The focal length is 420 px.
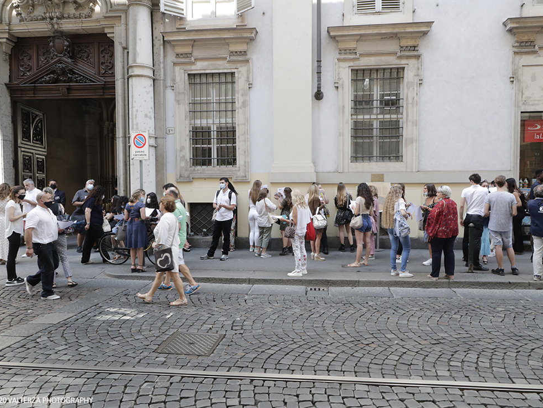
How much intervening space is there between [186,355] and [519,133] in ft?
34.3

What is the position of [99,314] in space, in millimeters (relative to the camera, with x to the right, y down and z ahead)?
(-2338, 1502, 5694)

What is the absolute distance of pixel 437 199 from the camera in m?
7.73

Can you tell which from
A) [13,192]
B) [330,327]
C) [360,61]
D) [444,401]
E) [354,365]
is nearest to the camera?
[444,401]

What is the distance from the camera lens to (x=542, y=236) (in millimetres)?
7102

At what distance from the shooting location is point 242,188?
1156cm

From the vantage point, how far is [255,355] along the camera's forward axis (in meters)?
4.23

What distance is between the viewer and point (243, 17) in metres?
11.3

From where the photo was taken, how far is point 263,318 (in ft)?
17.9

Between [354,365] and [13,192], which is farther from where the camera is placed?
[13,192]

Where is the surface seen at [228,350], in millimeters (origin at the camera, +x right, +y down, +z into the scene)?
(-446, 1532, 4358)

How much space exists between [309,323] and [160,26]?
31.8 ft

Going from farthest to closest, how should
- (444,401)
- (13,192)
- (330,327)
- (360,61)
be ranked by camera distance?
(360,61), (13,192), (330,327), (444,401)

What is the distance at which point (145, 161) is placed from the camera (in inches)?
442

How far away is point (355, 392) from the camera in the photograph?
11.3 feet

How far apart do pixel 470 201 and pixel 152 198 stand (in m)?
6.57

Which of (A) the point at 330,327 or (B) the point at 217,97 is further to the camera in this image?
(B) the point at 217,97

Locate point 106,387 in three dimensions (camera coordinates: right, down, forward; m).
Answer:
(-1.41, 1.56, 3.59)

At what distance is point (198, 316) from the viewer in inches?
219

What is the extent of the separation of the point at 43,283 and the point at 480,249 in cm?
801

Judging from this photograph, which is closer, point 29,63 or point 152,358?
point 152,358

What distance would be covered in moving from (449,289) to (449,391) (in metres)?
4.00

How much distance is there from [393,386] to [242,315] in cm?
249
